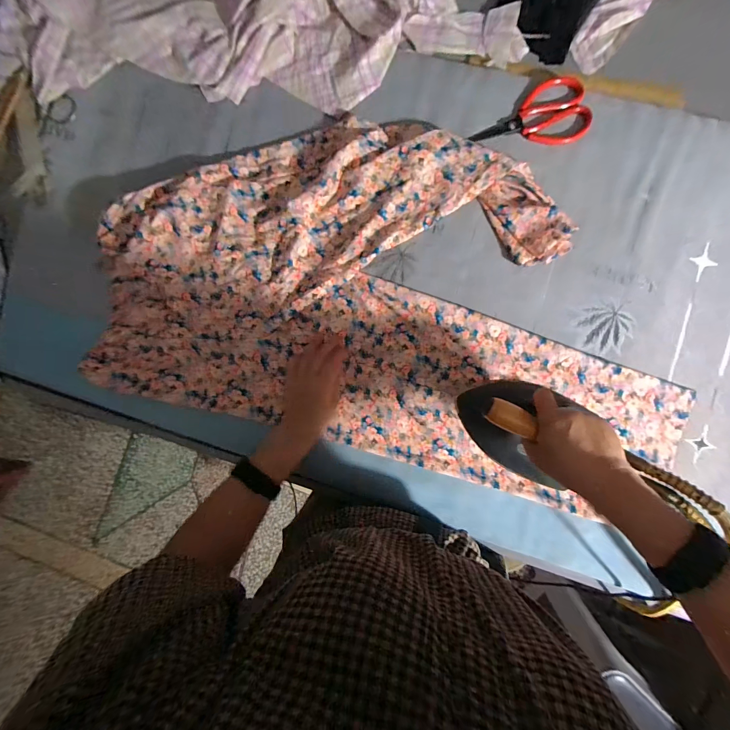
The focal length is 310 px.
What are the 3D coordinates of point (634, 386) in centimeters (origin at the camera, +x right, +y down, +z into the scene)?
(39.9, 3.1, 46.2)

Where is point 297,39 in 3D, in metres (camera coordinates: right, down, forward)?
(-0.106, -0.514, 0.493)

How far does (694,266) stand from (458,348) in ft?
1.175

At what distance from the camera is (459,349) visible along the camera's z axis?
482 millimetres

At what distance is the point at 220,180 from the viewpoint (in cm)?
50.7

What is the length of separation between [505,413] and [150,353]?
1.765 feet

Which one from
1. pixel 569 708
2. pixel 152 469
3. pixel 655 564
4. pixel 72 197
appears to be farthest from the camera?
pixel 152 469

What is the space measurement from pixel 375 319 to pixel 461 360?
149 millimetres

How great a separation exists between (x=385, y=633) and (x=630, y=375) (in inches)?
19.18

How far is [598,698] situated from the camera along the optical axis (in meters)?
0.186

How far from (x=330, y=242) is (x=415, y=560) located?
447 mm

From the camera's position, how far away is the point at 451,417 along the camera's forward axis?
0.484 meters

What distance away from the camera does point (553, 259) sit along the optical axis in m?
0.470

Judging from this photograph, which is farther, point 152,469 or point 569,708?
point 152,469

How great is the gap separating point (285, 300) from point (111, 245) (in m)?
0.290

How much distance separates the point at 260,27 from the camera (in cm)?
47.8

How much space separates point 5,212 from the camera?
1.789ft

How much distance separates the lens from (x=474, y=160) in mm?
464

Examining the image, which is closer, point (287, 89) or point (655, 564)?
point (655, 564)

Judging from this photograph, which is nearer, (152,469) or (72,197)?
(72,197)

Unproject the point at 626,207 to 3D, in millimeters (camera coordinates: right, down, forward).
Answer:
(393, -236, 469)

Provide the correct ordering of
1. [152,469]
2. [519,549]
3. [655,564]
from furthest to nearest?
[152,469] → [519,549] → [655,564]

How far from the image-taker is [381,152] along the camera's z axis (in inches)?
18.97
